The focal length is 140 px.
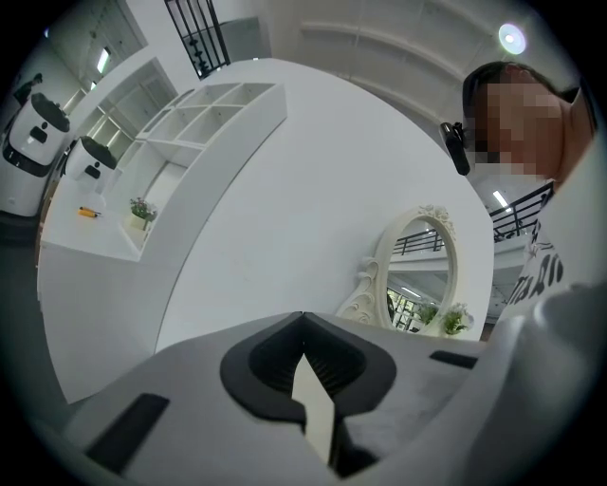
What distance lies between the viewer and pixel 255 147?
71.9cm

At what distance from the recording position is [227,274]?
588 mm

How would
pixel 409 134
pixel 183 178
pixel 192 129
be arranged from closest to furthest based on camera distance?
pixel 183 178 < pixel 192 129 < pixel 409 134

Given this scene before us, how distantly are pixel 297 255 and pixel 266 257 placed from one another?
13.2 centimetres

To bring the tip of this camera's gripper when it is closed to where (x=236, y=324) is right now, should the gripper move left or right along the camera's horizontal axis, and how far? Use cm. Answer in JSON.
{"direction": "left", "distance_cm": 29.6}

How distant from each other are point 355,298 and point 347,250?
0.211m

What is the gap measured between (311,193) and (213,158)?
1.549ft

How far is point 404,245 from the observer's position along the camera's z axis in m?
0.597

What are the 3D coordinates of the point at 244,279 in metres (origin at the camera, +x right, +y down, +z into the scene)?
(-0.255, 0.163, 0.584)

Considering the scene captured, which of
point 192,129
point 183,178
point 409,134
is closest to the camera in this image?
point 183,178

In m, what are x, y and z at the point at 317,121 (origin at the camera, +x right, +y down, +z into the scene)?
(0.097, -0.826, 0.804)

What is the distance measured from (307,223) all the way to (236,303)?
0.473 metres

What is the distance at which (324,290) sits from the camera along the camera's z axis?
57.2 centimetres

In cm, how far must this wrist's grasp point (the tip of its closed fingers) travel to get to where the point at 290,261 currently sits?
49.6

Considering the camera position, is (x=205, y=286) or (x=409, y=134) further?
(x=409, y=134)

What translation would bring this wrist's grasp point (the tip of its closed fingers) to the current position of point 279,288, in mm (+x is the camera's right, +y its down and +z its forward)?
(-107, 139, 467)

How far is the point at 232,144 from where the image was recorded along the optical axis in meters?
0.562

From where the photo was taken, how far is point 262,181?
689 mm

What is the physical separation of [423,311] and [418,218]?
48.4 centimetres

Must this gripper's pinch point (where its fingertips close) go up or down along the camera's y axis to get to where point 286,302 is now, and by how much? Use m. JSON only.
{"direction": "down", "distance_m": 0.196}

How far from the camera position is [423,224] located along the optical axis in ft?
1.995

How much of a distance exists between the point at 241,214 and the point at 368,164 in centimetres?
74.1

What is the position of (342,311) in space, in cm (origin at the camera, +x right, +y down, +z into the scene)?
(14.3, 25.2, 47.6)

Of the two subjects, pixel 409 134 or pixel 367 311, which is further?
pixel 409 134

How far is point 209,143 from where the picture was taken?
0.450 meters

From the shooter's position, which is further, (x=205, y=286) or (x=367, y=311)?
(x=205, y=286)

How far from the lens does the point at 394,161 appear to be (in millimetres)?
731
